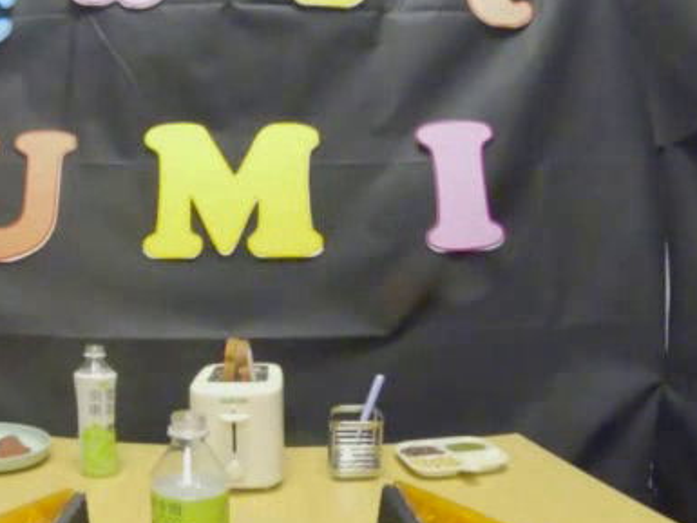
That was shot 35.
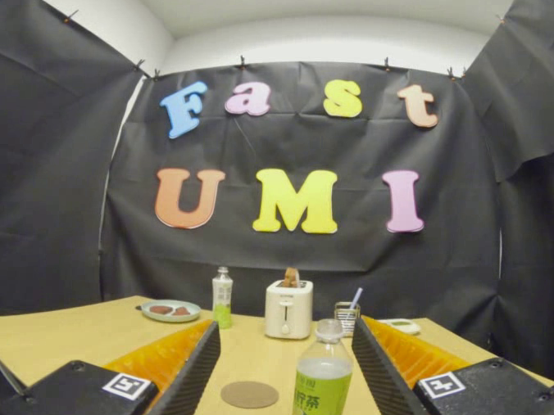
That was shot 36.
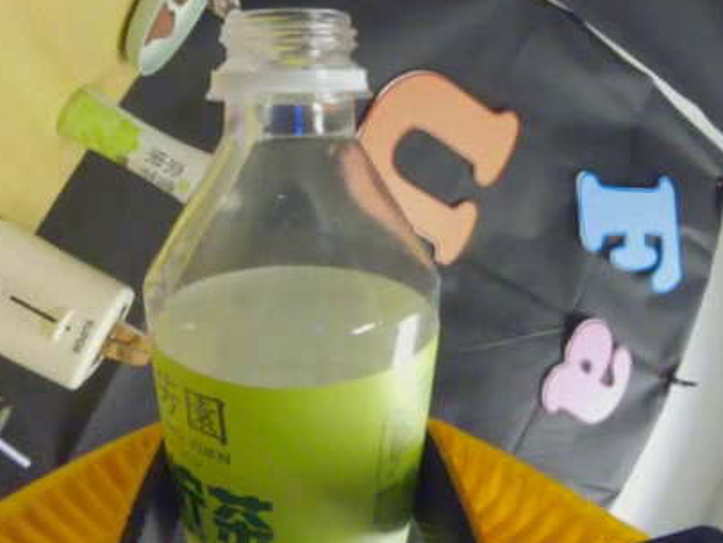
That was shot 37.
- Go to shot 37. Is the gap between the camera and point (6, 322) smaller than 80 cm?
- yes
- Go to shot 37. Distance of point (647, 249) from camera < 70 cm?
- no
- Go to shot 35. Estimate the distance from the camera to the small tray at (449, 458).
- I'd estimate 77.7 cm.
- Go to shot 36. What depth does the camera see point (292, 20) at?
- Roughly 148.7 cm from the viewpoint.
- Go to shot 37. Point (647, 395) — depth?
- About 122.7 cm from the camera.
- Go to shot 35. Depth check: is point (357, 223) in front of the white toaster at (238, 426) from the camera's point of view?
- no
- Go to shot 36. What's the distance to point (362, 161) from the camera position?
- Estimated at 100.8 cm.
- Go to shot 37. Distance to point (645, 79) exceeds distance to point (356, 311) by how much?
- Point (645, 79) is farther by 105.6 cm.
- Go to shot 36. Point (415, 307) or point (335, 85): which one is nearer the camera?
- Going with point (415, 307).
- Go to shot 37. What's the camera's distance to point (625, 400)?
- It's about 119.0 cm away.
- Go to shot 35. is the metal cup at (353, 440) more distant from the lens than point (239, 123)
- no
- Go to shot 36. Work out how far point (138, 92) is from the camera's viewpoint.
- About 129.1 cm.
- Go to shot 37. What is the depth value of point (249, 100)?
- It's 10.7 cm away.
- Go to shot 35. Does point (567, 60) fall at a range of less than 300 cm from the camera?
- yes
